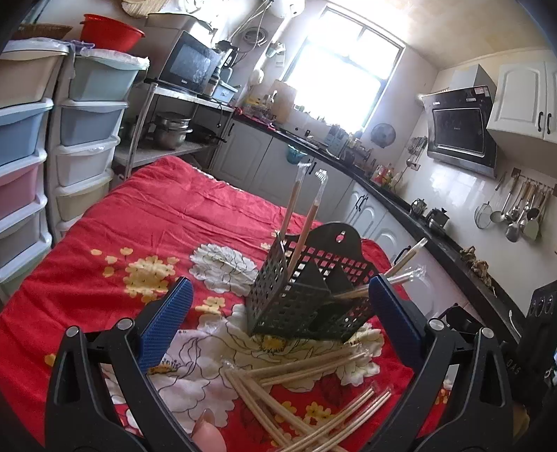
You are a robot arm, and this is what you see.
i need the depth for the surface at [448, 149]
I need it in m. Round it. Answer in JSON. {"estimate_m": 1.2}
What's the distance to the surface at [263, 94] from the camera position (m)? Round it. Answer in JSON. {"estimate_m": 2.1}
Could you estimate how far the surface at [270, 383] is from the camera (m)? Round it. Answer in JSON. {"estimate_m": 0.2}
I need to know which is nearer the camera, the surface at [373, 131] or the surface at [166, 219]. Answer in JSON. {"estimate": "surface at [166, 219]"}
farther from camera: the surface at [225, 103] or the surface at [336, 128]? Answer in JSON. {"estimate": "surface at [336, 128]"}
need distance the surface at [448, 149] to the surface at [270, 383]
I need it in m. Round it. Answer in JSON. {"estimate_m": 1.9}
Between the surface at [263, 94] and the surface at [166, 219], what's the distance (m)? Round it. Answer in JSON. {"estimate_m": 2.2}
